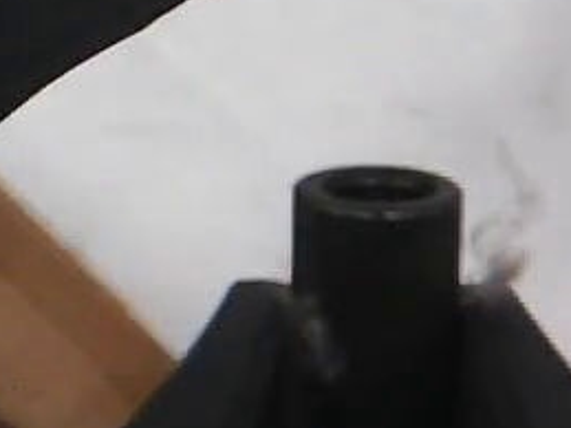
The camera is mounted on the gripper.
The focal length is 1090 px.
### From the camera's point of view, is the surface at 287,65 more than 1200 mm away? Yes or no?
No

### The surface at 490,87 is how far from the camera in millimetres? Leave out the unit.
583

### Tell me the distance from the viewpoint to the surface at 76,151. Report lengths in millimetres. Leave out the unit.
521

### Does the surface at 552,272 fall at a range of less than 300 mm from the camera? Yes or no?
No

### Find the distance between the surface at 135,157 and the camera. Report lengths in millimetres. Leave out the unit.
524

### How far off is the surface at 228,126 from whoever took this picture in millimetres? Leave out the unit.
541

